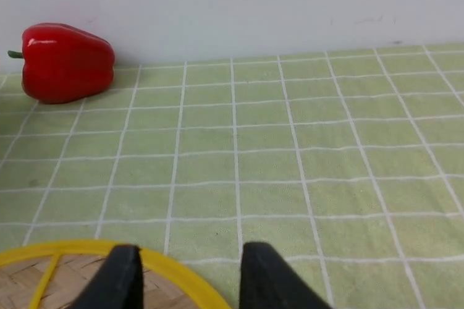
**The red bell pepper at column 69, row 57: how wide? [meters] Number only.**
0.085

**Where along the depth axis is the red bell pepper at column 69, row 57, counting from the camera? [meters] Number only.**
0.487

